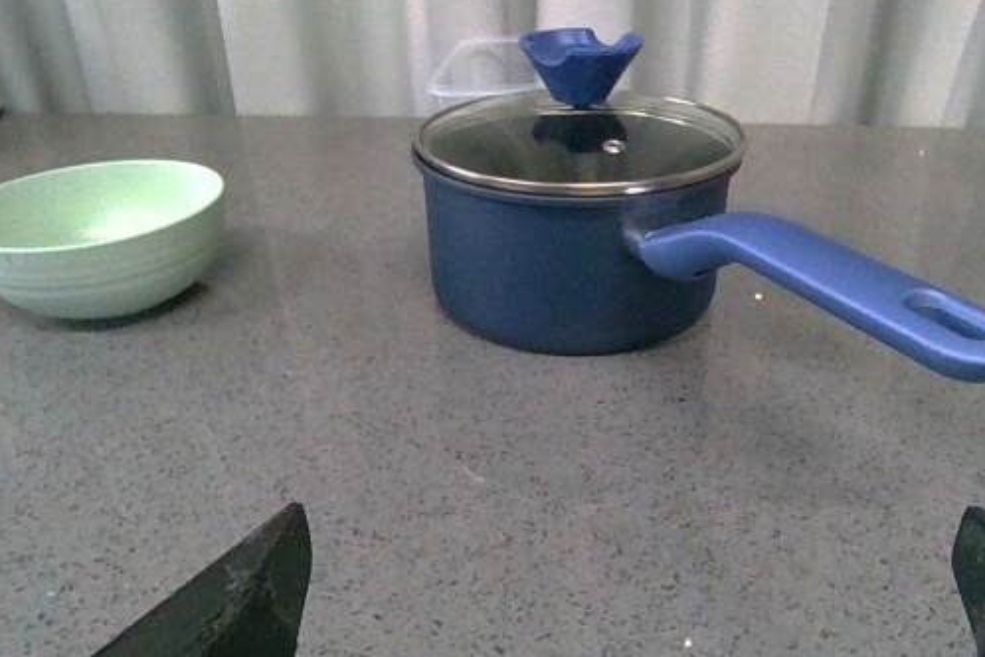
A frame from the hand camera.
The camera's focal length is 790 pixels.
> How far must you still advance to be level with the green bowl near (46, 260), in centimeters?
26.4 cm
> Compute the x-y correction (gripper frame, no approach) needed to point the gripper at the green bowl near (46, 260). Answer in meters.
left 0.247 m, down 0.078 m
